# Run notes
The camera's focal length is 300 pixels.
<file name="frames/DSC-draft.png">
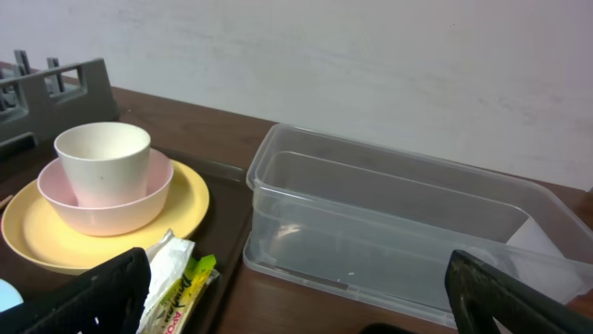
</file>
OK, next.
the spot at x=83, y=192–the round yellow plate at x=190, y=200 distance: 4.4 inches
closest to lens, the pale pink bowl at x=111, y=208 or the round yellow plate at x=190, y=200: the pale pink bowl
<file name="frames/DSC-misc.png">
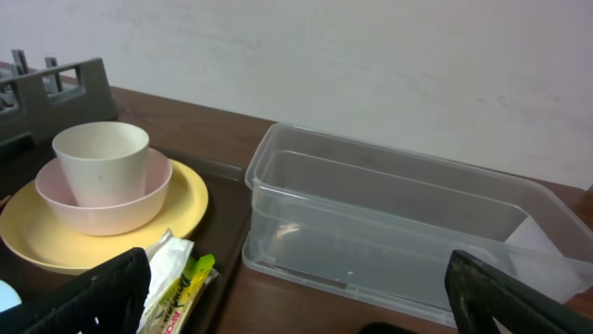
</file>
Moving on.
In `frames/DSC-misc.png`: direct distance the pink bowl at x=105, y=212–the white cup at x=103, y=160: 1.9 inches
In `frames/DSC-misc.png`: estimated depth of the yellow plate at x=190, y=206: 13.5 inches
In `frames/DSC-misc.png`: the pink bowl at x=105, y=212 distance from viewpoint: 10.4 inches
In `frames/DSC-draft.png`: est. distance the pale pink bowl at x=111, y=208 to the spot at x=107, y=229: 1.3 inches
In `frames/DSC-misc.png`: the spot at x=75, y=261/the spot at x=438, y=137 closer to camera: the spot at x=75, y=261
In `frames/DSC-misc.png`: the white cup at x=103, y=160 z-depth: 9.8 inches
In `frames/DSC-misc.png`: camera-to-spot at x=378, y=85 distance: 22.1 inches
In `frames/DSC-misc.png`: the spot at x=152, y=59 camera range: 23.4 inches
